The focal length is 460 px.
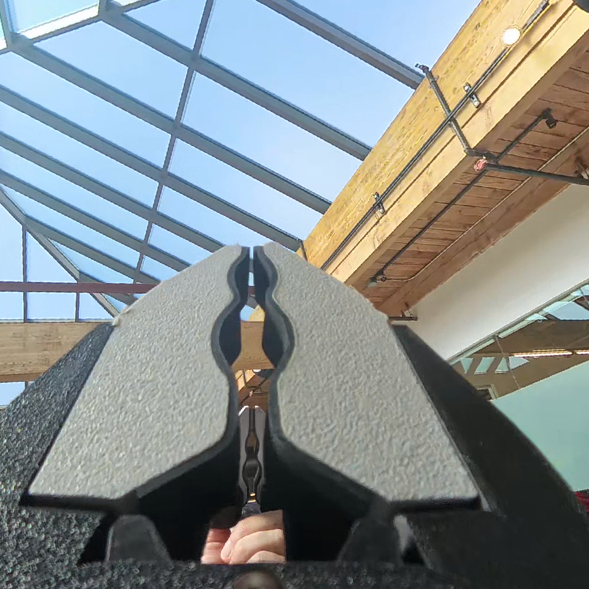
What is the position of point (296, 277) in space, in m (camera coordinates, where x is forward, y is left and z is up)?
(0.110, 0.000, 0.004)

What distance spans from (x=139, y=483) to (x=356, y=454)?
32 millimetres

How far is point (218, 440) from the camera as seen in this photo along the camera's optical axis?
0.231 ft

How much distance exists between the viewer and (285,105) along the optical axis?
4459 millimetres

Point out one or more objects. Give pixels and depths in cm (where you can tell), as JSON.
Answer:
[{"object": "glass skylight", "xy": [92, 3]}, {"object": "wooden beam", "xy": [504, 115], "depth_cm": 316.3}]

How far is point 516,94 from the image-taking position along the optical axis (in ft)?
10.073

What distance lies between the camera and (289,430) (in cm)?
7.4

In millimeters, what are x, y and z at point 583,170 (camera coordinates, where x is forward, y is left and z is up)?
(4040, -2366, 1039)

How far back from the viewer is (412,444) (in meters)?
0.074

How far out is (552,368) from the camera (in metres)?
4.410

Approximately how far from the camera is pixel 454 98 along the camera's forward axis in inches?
138.61

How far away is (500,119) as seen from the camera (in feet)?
10.464
